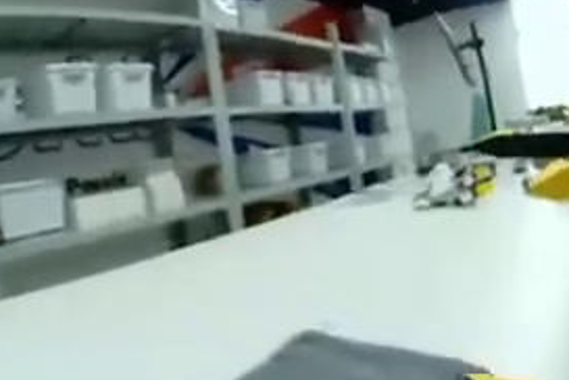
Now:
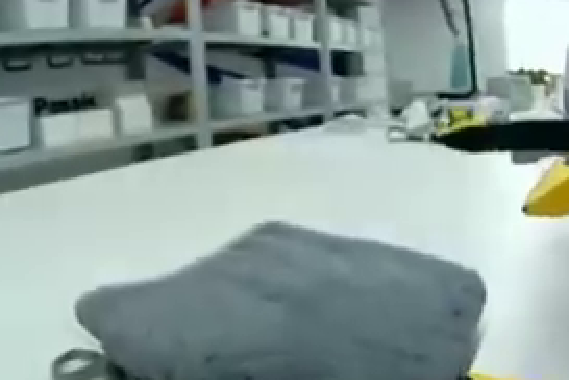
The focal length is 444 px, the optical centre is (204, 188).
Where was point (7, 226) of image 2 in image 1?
[49, 317]
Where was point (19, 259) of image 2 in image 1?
[62, 349]
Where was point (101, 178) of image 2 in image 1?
[130, 267]
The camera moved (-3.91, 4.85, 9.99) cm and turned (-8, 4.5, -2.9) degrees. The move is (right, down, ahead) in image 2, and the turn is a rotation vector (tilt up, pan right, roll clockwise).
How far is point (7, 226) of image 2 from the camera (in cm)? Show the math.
Same point in image 1: (49, 317)
Lens distortion: too large to triangulate
Estimated depth: about 57.8 cm
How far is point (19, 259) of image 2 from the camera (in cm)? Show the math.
Same point in image 1: (62, 349)
Lens distortion: too large to triangulate
Estimated depth: about 44.3 cm
